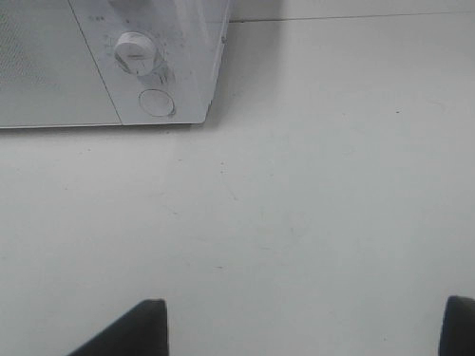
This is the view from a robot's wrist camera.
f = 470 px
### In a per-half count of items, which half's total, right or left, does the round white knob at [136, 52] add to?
left

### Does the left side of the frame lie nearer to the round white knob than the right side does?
yes

